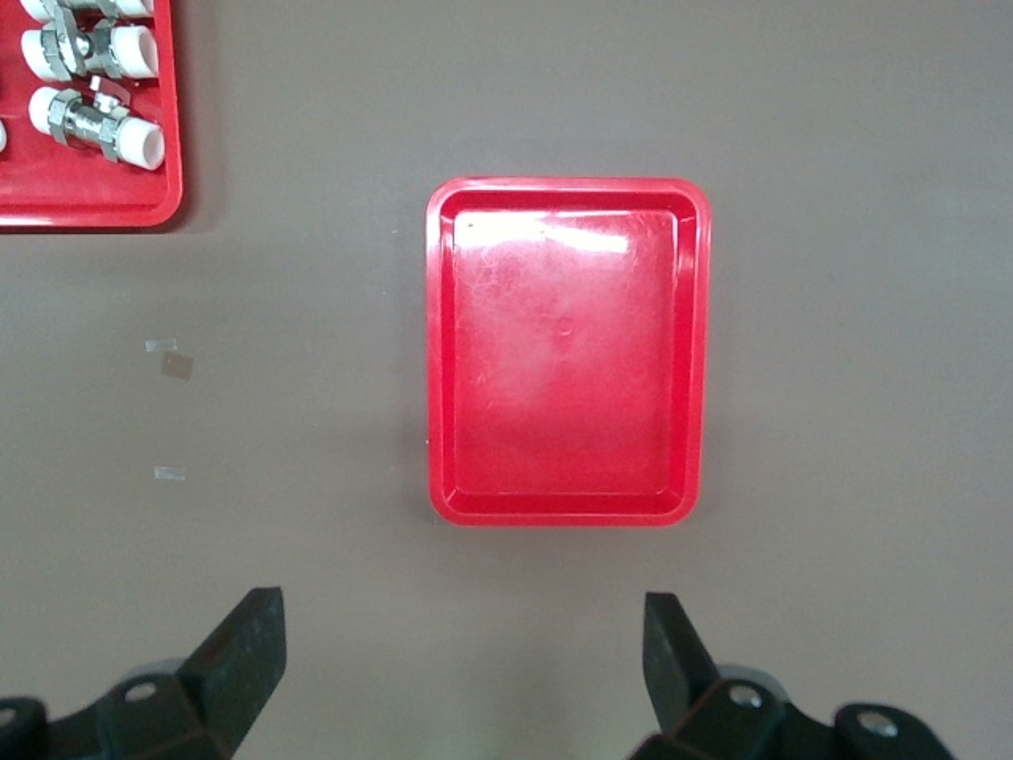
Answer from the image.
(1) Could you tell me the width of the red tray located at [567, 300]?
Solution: Roughly 25.8 centimeters.
